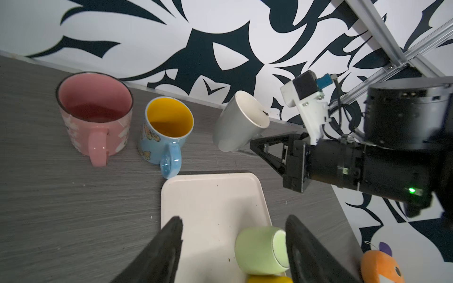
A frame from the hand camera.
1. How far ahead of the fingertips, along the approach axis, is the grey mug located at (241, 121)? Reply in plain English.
The approach depth from the fingertips to the grey mug located at (241, 121) is about 6.8 in.
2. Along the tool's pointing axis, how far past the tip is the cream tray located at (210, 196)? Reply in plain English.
Only counting the approach direction, the cream tray located at (210, 196) is forward of the fingertip plane by 8.3 in.
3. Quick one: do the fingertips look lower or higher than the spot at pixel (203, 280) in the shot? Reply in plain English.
The fingertips are higher in the shot.
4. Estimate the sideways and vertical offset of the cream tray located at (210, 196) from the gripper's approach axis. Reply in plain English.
The sideways and vertical offset from the gripper's axis to the cream tray located at (210, 196) is 1.8 in to the left and 7.8 in down.
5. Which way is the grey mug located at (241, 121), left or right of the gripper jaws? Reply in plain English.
In the photo, the grey mug located at (241, 121) is found to the right of the gripper.
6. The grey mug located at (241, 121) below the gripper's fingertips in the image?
No.
